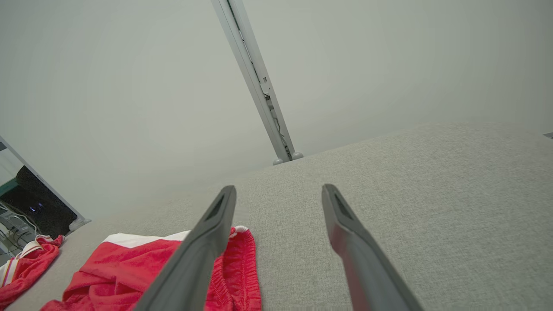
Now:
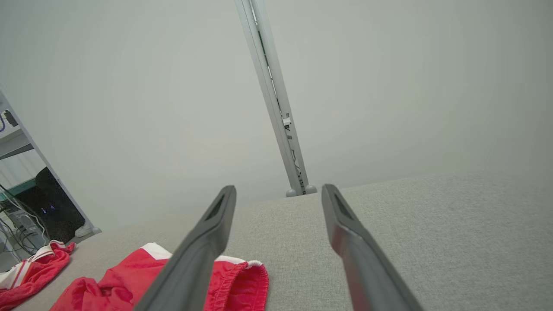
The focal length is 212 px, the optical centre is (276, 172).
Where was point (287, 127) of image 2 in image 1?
[267, 97]
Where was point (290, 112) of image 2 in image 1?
[268, 76]
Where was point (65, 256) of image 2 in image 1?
[54, 249]
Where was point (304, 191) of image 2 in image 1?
[291, 159]
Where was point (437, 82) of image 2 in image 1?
[419, 29]
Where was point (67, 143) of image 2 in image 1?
[38, 136]
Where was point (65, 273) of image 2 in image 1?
[55, 265]
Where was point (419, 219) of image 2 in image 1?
[401, 171]
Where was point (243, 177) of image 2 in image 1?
[227, 151]
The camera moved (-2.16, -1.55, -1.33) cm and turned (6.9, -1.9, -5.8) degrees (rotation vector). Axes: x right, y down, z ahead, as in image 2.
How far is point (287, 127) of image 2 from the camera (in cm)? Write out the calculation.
Same point in image 1: (267, 97)
Lens distortion: small
Without the rotation = (267, 97) rotated by (-6.9, 1.9, 5.8) degrees = (280, 125)
Parallax in x = 280 - 287 = -7 px, too small to triangulate
Depth by eye ≈ 67.2 cm
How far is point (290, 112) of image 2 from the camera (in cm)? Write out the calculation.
Same point in image 1: (268, 76)
Lens distortion: small
Without the rotation = (268, 76) rotated by (-6.9, 1.9, 5.8) degrees = (283, 105)
Parallax in x = 283 - 290 = -7 px, too small to triangulate
Depth by eye ≈ 64.7 cm
